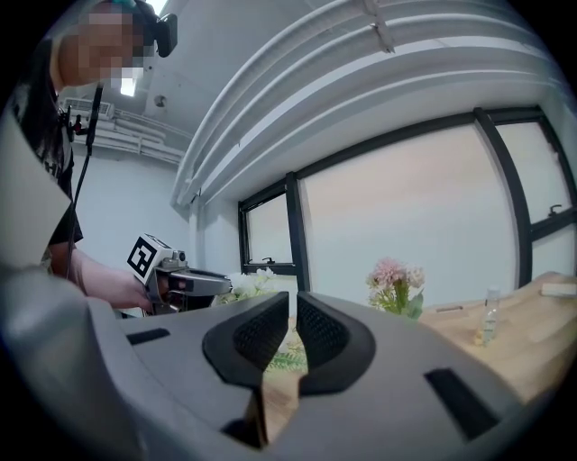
- Point (x=334, y=293) closer than point (x=250, y=184)? Return JSON.
- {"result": true}
- Point (x=329, y=293): more than 600 millimeters from the lens or not? Return JSON.
- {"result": true}
- Less than 600 millimeters from the camera: is that where point (x=242, y=177) is? Return JSON.
- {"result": false}
- Say how far point (x=413, y=230) is from point (x=242, y=177). Give it in millimeters. Return JSON.
- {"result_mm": 1455}
